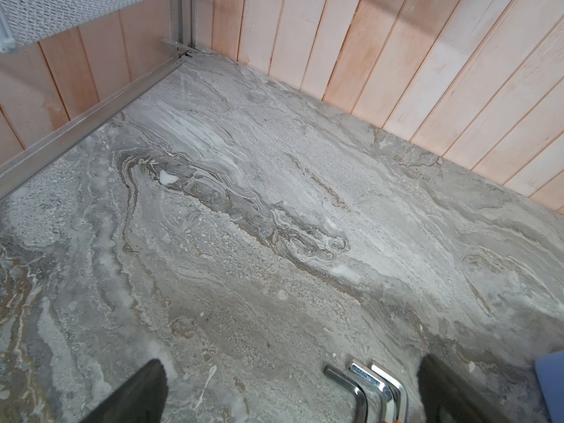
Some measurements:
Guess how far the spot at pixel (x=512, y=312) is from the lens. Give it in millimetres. 322
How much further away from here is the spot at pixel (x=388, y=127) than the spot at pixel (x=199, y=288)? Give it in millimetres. 295
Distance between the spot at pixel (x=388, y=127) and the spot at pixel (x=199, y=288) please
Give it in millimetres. 479
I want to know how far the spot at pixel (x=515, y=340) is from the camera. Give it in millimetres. 298
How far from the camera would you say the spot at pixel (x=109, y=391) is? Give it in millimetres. 184
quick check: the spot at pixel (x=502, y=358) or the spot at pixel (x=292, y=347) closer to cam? spot at pixel (x=292, y=347)
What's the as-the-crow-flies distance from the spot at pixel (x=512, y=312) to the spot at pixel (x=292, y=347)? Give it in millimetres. 307
